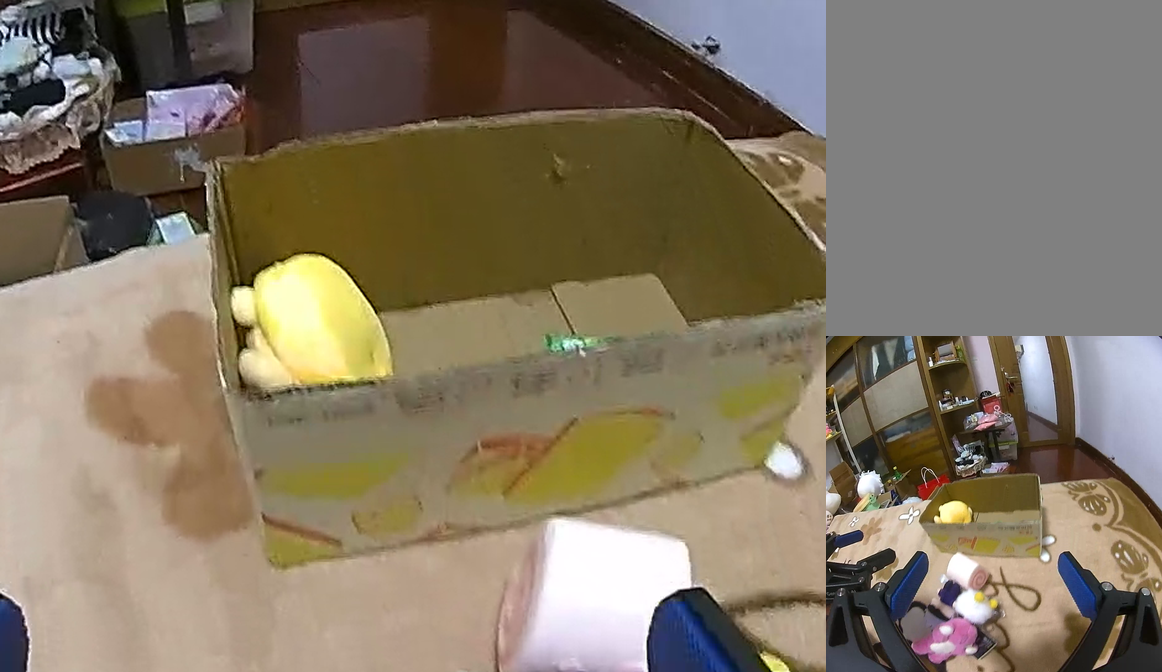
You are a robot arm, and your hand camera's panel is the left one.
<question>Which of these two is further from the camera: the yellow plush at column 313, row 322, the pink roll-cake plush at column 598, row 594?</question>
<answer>yellow plush</answer>
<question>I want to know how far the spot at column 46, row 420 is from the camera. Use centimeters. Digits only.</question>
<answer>35.0</answer>
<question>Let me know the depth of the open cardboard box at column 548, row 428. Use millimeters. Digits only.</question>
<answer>270</answer>
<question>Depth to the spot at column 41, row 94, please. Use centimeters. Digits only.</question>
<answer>108.0</answer>
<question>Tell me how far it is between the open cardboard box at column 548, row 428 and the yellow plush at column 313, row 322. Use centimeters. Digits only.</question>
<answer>9.9</answer>
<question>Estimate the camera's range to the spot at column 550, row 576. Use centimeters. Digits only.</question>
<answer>22.4</answer>
